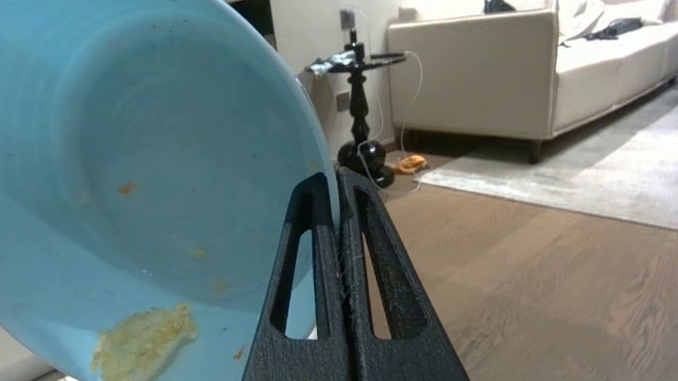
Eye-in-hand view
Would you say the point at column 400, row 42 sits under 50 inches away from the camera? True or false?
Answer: false
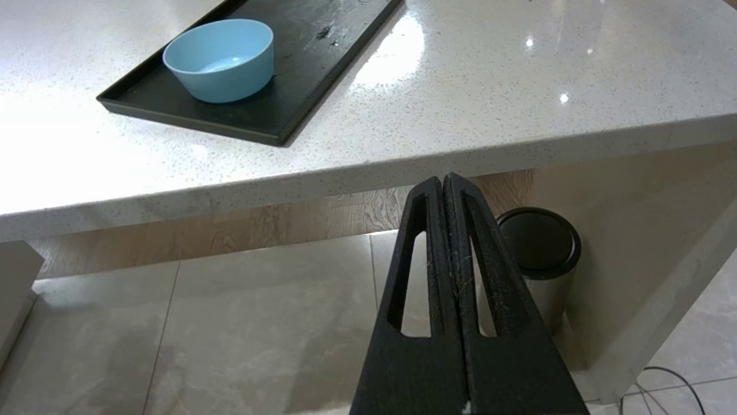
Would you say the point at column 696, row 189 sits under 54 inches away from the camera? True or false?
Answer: true
